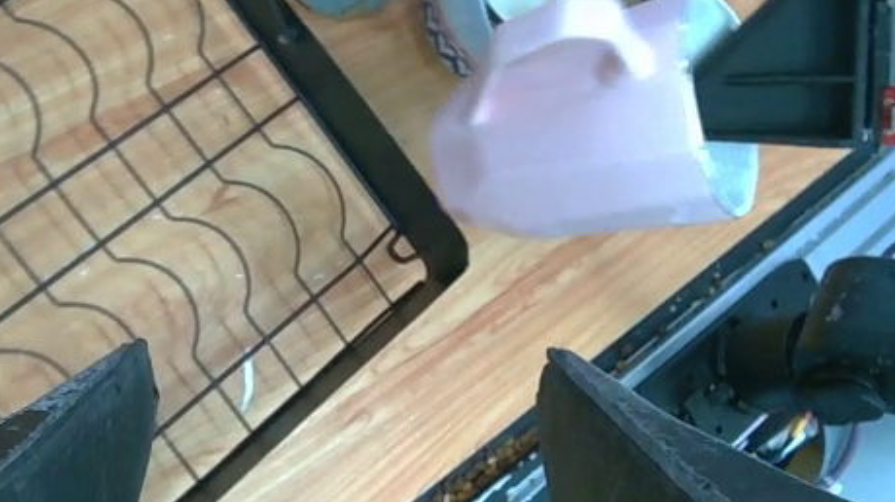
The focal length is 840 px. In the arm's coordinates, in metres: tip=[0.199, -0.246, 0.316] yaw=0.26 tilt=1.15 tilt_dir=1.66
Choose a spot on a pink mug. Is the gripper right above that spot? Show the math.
Pink mug: at (571, 150)
Going straight down, the gripper lands at: (138, 427)
Error right in the image ≈ 0.117 m
Error up in the image ≈ 0.091 m
Image right, in the arm's axes = (cos(yaw), sin(yaw)) = (cos(0.26), sin(0.26)) = (0.966, 0.257)
Image up, in the arm's axes = (-sin(yaw), cos(yaw)) = (-0.257, 0.966)
Move = error right · image right + error up · image up = 0.117 · (0.966, 0.257) + 0.091 · (-0.257, 0.966) = (0.090, 0.118) m
Target = tip + move = (0.199, -0.246) + (0.090, 0.118) = (0.289, -0.128) m
Distance to move = √(0.090² + 0.118²) = 0.148 m
Lined up (within 0.02 m)? 0.148 ≥ 0.02, so no
